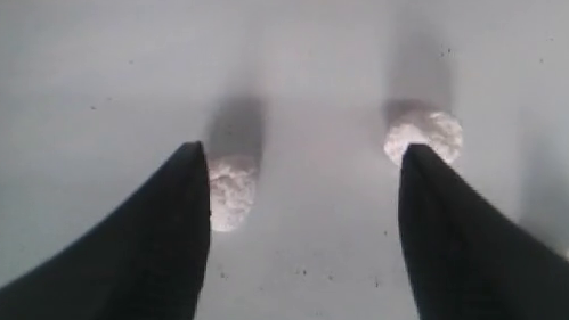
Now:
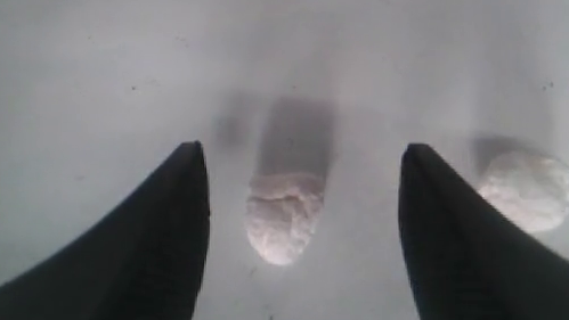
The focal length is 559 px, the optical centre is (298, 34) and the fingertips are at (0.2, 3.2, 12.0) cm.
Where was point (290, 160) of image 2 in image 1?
[228, 145]
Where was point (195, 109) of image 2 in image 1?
[148, 115]
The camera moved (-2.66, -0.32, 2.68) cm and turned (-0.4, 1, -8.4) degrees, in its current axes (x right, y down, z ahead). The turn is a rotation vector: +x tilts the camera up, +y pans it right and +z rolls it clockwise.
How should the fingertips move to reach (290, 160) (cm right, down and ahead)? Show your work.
Match in image 1: (228, 145)
Lens distortion: small
Without the rotation = (228, 145) rotated by (0.4, -1, 8.4) degrees = (203, 129)
Shift in x = 203 - 290 = -87 px
Pixels from centre = 203 - 298 = -95 px
Depth = (focal length × move right - pixels from centre × move ahead) / shift = (559 × (-2.66) - (-95) × 2.68) / (-87) = (-1486.94 - (-254.6)) / (-87) = -1232.34 / (-87) = 14.2 cm
Right of the camera = (x - centre x) × depth / focal length = (290 - 298) × 14.2 / 559 = -0.2 cm
Down from the camera = (y - centre y) × depth / focal length = (160 - 34) × 14.2 / 559 = 3.2 cm
Offset = (right, down, depth) - fingertips = (-0.2, 3.2, 14.2) - (0.2, 3.2, 12.0) = (-0.4, 0.0, 2.2) cm
Between the fingers? no
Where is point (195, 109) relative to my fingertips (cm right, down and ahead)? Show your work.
Match in image 1: (148, 115)
Lens distortion: small
Without the rotation = (148, 115) rotated by (0.4, -1, 8.4) degrees = (128, 88)
Shift in x = 128 - 195 = -67 px
Pixels from centre = 128 - 298 = -170 px
Depth = (focal length × move right - pixels from centre × move ahead) / shift = (559 × (-2.66) - (-170) × 2.68) / (-67) = (-1486.94 - (-455.6)) / (-67) = -1031.34 / (-67) = 15.4 cm
Right of the camera = (x - centre x) × depth / focal length = (195 - 298) × 15.4 / 559 = -2.8 cm
Down from the camera = (y - centre y) × depth / focal length = (109 - 34) × 15.4 / 559 = 2.1 cm
Offset = (right, down, depth) - fingertips = (-2.8, 2.1, 15.4) - (0.2, 3.2, 12.0) = (-3.0, -1.1, 3.4) cm
Between the fingers? no
